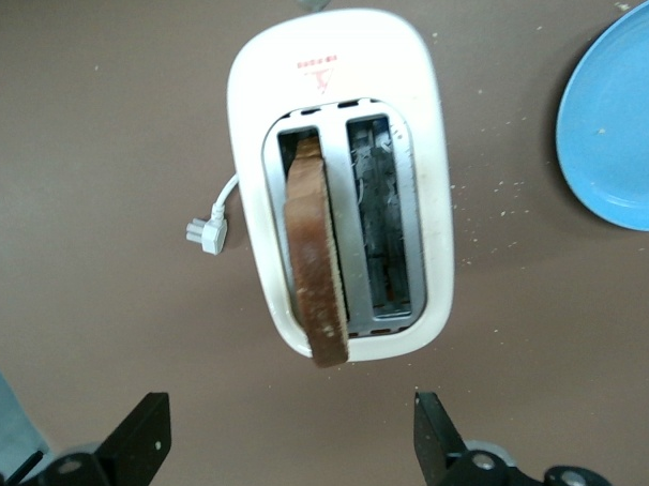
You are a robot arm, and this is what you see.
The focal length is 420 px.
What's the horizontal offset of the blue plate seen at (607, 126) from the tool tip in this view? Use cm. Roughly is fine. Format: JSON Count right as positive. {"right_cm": 27}
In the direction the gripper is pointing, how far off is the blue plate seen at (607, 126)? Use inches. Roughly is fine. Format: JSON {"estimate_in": 9}
